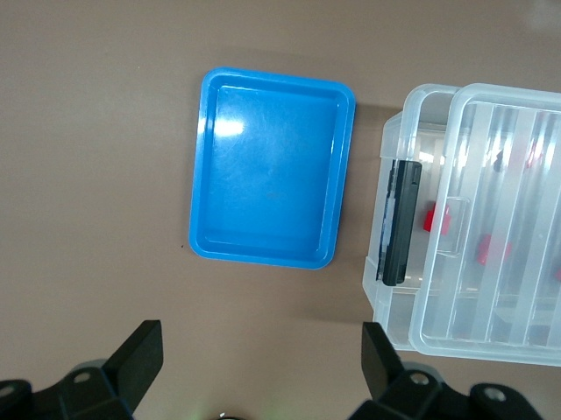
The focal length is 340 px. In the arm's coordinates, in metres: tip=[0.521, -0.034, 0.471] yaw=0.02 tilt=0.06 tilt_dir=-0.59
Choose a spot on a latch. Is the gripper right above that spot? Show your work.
Latch: pixel (399, 223)
Where the gripper would land: (265, 216)
Error right in the image: about 0.187 m
Error up in the image: about 0.007 m (measured in the arm's xy plane; from this camera angle, the point appears below the landing spot)
Image right, in the arm's axes = (cos(yaw), sin(yaw)) = (cos(0.02), sin(0.02)) = (1.000, 0.020)
Image up, in the arm's axes = (-sin(yaw), cos(yaw)) = (-0.020, 1.000)
Move = error right * image right + error up * image up = 0.187 * (1.000, 0.020) + 0.007 * (-0.020, 1.000) = (0.187, 0.011) m
Target = tip + move = (0.521, -0.034) + (0.187, 0.011) = (0.708, -0.023) m
Distance to move = sqrt(0.187^2 + 0.011^2) = 0.187 m
Lined up (within 0.02 m)? 0.187 >= 0.02, so no
